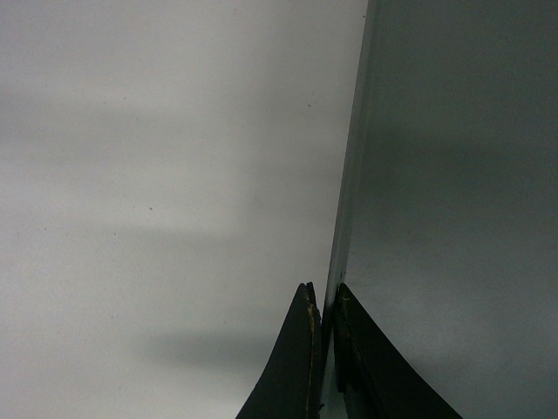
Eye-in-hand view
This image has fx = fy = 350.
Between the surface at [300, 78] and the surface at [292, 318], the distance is 12 cm.
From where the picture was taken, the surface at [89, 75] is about 15 cm away.
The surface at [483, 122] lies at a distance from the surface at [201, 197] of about 11 cm.
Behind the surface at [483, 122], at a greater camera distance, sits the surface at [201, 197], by 4 cm.
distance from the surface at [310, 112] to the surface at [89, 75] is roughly 10 cm
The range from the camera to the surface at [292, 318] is 8 cm.
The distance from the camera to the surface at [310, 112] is 16 cm.
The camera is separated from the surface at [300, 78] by 16 cm.
